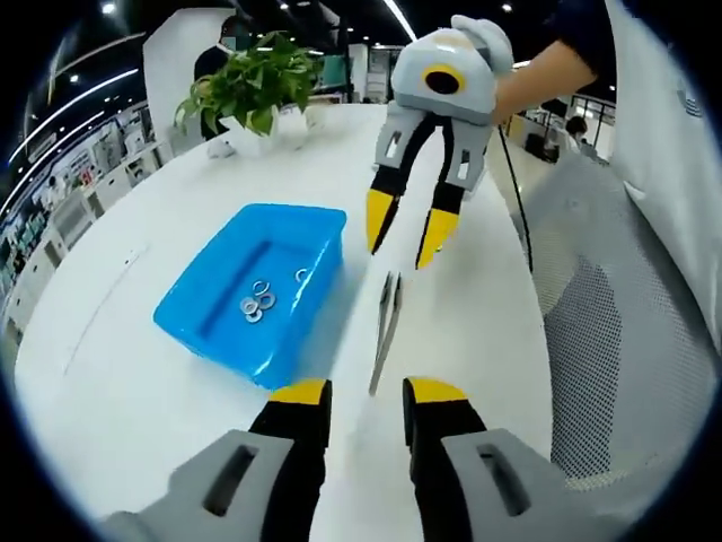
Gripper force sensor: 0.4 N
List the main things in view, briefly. plant, bin, washers, tweezers, grippers, table, mesh chair
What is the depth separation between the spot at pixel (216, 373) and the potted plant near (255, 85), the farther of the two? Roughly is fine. about 18 cm
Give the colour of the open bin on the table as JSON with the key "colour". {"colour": "blue"}
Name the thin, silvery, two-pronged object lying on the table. a pair of tweezers
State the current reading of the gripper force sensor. 0.4 N
